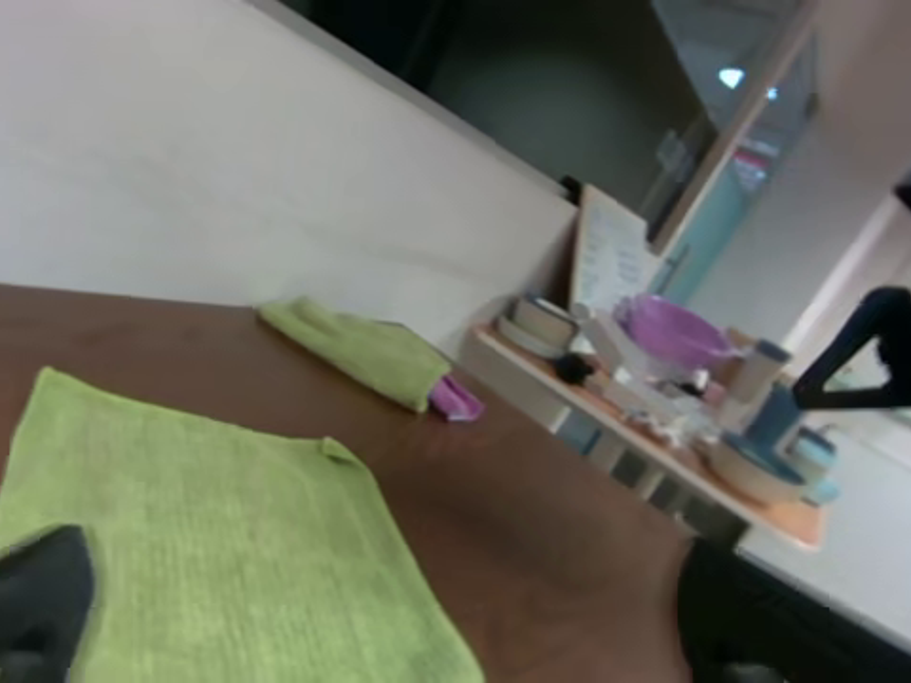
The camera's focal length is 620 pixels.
Projected onto the approach axis, the distance from the fingertips to the lime-green cloth located at (262,587) comes to 22.4 cm.
The alignment correction needed for the lime-green cloth located at (262,587) in the gripper frame is 7.6 cm left and 25.3 cm down.
